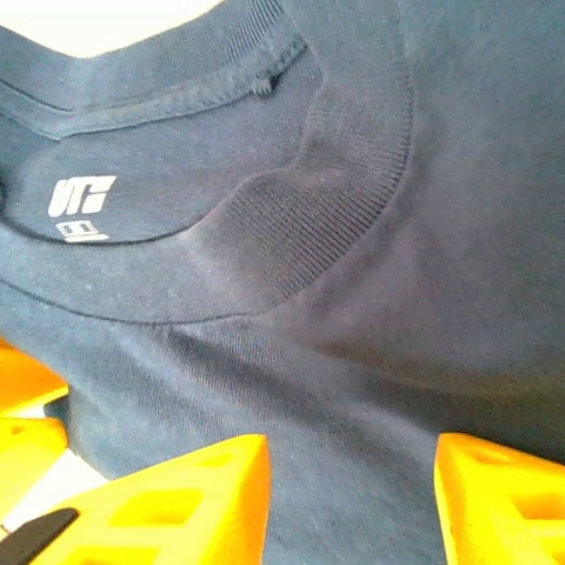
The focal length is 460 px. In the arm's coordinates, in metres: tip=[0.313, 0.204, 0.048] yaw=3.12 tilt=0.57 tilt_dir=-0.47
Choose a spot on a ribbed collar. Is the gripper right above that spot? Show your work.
Ribbed collar: at (313, 200)
Where the gripper would land: (396, 412)
Gap right in the image ≈ -0.023 m
Gap up in the image ≈ 0.051 m
Image right, in the arm's axes = (cos(yaw), sin(yaw)) = (cos(3.12), sin(3.12)) = (-1.000, 0.022)
Image up, in the arm's axes = (-sin(yaw), cos(yaw)) = (-0.022, -1.000)
Move = gap right × image right + gap up × image up = -0.023 × (-1.000, 0.022) + 0.051 × (-0.022, -1.000) = (0.022, -0.052) m
Goal = tip + move = (0.313, 0.204) + (0.022, -0.052) = (0.335, 0.152) m
Distance to move = √(0.022² + (-0.052)²) = 0.056 m
Lined up (within 0.02 m)? 0.056 ≥ 0.02, so no
